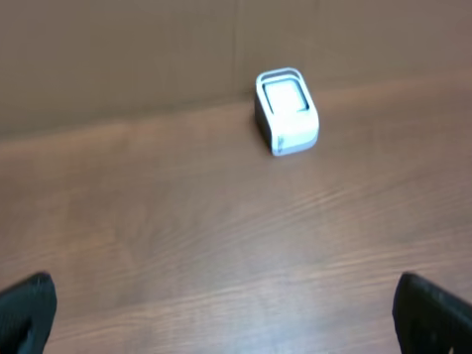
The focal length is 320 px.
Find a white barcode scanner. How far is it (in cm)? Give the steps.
Location: (287, 116)
Opposite edges: (271, 70), (298, 151)
Apparent size = sqrt((298 - 271)^2 + (151 - 70)^2) = 85 px
Physical size: about 15.5 cm
Distance = focal length * physical size / apparent size = 320 * 15.5 / 85 = 58.4 cm
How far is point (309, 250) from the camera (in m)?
0.476
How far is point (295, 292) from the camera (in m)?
0.441
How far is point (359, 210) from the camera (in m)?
0.516
